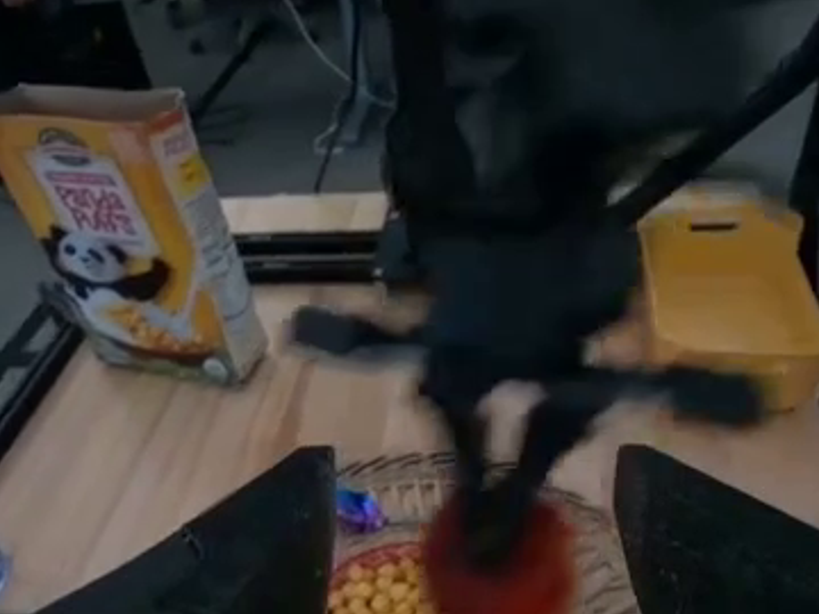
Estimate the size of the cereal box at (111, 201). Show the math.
Actual size ≈ 26.0 cm
Endpoints: (70, 90), (174, 371)
Size in pixels = √((174 - 70)² + (371 - 90)²) = 300 px
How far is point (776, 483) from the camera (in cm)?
55.3
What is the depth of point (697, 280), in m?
0.723
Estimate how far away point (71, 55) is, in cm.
271.3
